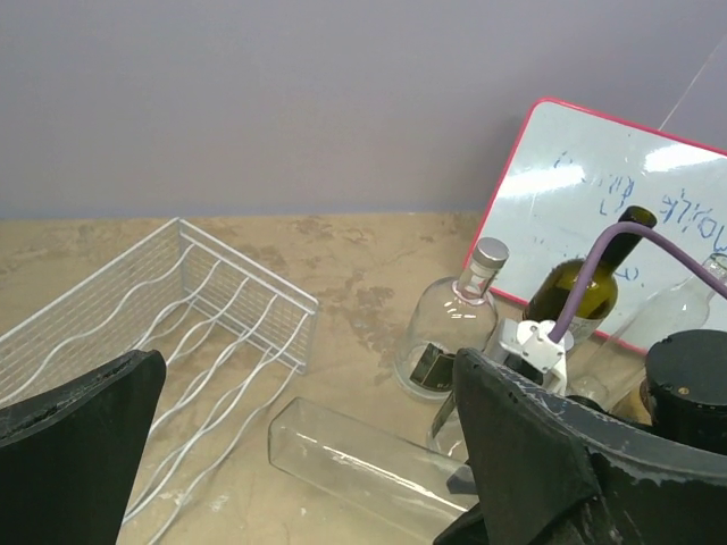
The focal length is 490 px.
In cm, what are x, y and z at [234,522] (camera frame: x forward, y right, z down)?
(48.0, -13.0, 25.3)

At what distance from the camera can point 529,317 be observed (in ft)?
1.92

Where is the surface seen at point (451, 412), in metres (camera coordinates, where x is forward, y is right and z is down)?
(0.516, 0.091, 0.147)

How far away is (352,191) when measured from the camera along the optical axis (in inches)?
32.99

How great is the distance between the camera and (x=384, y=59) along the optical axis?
68.2cm

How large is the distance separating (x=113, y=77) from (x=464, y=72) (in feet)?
1.59

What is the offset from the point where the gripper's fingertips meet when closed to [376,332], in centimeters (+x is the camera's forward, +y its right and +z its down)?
(54.1, 3.5, 5.7)

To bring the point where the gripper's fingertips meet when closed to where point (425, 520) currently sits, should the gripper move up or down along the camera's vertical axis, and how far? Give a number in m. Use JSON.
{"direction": "down", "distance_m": 0.203}

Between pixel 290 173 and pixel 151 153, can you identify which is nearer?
pixel 151 153

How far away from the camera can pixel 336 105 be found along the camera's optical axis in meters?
0.71

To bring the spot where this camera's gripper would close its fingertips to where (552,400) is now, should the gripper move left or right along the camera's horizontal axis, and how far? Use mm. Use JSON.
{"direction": "right", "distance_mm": 56}

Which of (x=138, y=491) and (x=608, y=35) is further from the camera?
(x=608, y=35)

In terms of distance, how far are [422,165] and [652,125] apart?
17.35 inches

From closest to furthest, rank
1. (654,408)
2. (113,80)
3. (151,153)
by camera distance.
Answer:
1. (654,408)
2. (113,80)
3. (151,153)

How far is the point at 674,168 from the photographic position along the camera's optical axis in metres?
0.71

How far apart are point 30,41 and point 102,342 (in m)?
0.37

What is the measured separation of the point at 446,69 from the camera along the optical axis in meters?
0.72

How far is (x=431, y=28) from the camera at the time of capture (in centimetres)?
67.1

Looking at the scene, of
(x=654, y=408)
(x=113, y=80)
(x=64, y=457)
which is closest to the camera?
(x=64, y=457)

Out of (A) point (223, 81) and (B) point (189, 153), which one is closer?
(A) point (223, 81)

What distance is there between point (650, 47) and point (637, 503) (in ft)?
3.02

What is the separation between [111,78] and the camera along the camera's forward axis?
599 mm

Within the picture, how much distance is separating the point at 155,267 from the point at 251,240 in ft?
0.58

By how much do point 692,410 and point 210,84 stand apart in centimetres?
62.3

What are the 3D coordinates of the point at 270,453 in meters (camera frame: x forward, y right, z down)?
(0.527, -0.102, 0.199)

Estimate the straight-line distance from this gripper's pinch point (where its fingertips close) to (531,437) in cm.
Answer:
7.2

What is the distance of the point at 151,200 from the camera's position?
0.74m
